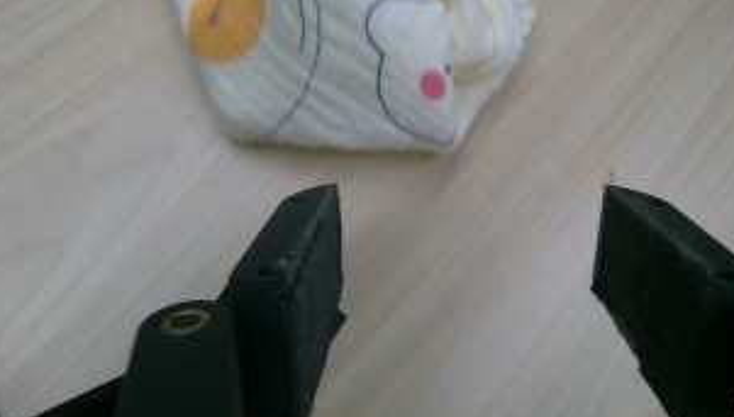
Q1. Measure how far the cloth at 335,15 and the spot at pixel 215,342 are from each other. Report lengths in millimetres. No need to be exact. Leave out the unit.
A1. 111

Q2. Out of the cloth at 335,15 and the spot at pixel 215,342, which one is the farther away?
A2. cloth at 335,15

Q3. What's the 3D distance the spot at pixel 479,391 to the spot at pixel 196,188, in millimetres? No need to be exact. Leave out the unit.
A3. 112

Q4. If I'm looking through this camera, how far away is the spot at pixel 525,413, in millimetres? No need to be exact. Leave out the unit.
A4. 168

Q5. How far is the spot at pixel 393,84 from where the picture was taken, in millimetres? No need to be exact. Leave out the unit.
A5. 155

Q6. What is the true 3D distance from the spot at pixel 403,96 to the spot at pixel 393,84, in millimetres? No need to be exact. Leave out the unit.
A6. 5

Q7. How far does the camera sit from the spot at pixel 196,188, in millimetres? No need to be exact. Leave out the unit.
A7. 177

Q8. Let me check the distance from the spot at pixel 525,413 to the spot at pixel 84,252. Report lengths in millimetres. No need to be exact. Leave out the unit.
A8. 146

